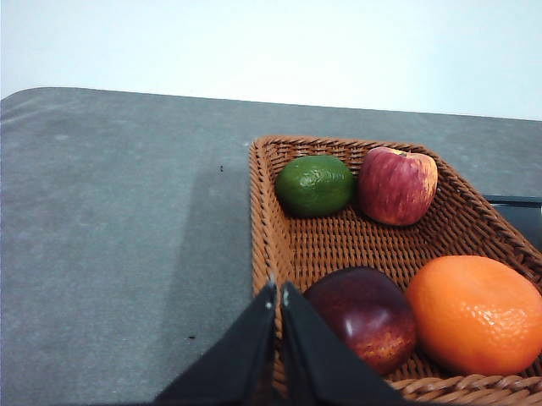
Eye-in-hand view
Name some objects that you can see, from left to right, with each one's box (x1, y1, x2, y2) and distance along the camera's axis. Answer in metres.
- brown wicker basket: [250, 135, 542, 405]; 0.331 m
- red apple: [304, 267, 416, 375]; 0.197 m
- red apple: [357, 147, 438, 226]; 0.335 m
- orange fruit: [406, 255, 542, 375]; 0.208 m

